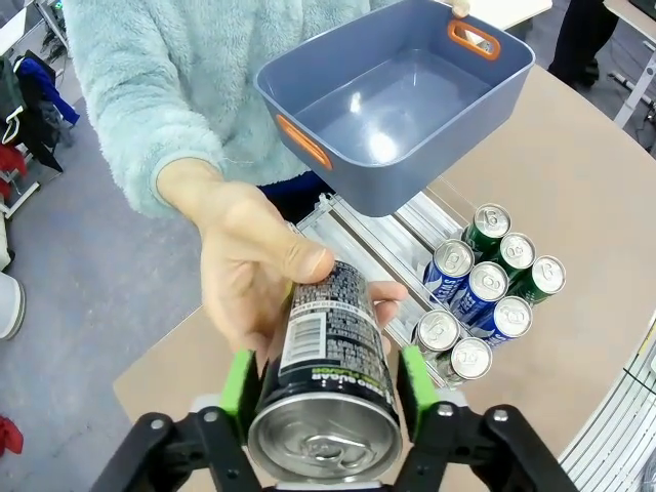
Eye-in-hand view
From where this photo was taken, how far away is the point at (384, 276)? About 58.9 cm.
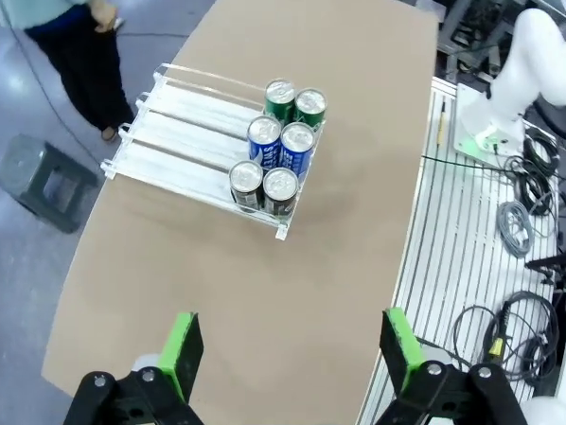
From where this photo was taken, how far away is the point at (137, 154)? About 63.4 cm.
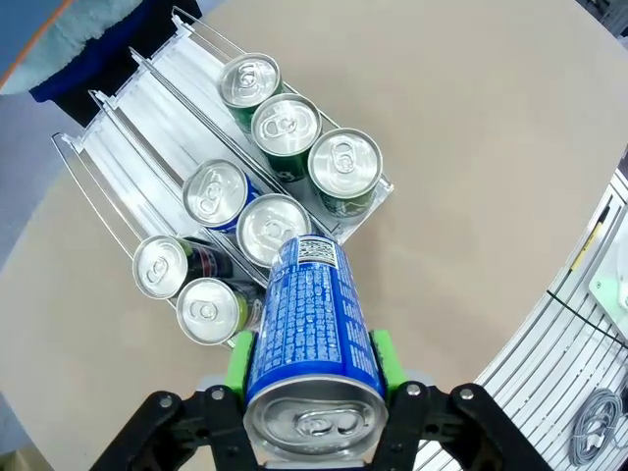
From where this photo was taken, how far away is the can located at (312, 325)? About 12.5 cm.
